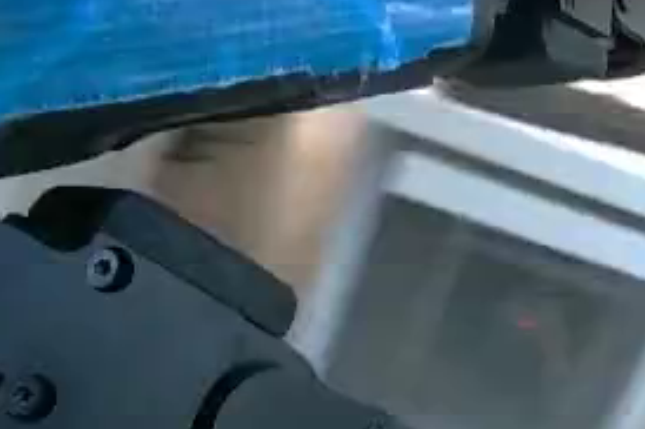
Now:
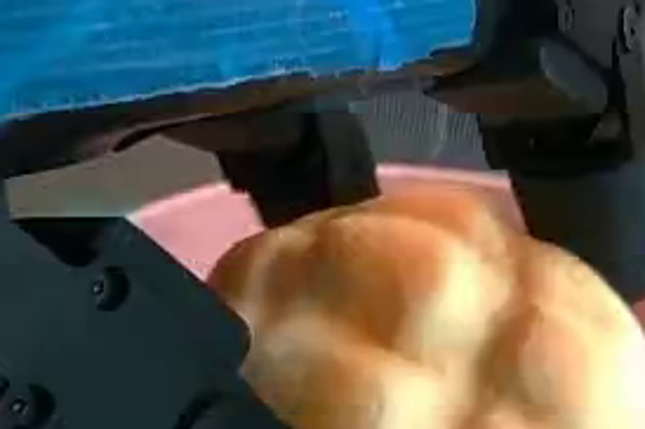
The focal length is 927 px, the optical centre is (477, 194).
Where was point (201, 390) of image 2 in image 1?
on the gripper
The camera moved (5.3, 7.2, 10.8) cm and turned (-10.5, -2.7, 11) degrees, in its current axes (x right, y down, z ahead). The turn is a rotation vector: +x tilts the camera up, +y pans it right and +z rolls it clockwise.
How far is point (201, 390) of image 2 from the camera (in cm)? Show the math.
Same point in image 1: it moves with the camera, so can't triangulate
Estimated depth ≈ 8.6 cm
